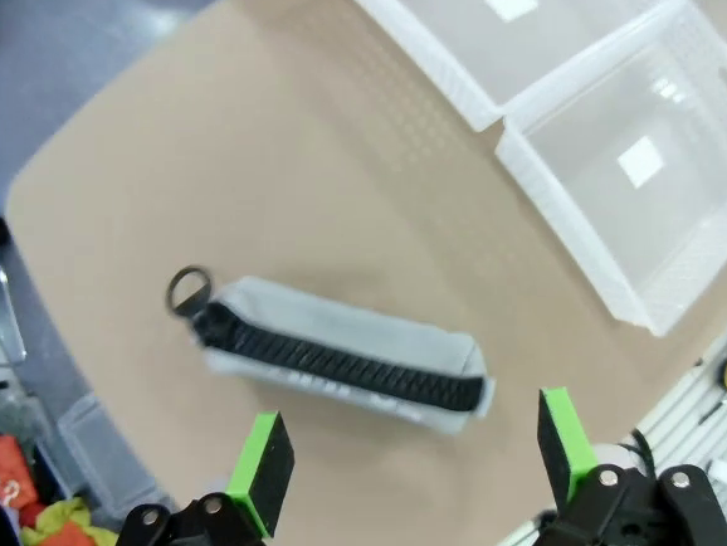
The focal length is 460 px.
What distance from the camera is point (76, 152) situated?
0.391m

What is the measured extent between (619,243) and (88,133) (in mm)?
533

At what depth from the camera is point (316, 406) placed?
0.379 m

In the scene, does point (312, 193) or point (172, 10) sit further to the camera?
point (172, 10)

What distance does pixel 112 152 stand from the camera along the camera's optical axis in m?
0.391

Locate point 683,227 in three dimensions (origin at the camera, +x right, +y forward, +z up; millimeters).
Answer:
(327, 387, 49)

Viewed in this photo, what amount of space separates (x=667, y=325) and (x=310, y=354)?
0.276m

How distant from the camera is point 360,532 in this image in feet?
1.223

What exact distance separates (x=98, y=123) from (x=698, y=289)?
57.7 centimetres

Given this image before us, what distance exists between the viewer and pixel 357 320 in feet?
1.256

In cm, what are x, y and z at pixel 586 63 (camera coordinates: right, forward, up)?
(18.9, 32.9, 18.0)

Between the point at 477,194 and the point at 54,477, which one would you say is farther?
the point at 54,477

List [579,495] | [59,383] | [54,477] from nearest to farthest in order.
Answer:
1. [579,495]
2. [54,477]
3. [59,383]

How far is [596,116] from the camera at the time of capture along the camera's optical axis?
0.390 m

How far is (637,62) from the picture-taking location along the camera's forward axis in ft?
1.290

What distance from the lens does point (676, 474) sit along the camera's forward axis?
79 mm

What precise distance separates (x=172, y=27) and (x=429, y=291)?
1.501 meters

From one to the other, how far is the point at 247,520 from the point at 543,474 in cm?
37.2

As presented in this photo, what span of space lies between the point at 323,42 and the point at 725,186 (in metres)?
0.456

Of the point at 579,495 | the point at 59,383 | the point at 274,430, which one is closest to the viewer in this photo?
the point at 579,495

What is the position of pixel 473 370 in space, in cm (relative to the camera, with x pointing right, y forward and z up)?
(9.5, 38.0, -8.4)

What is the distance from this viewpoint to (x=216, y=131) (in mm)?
391
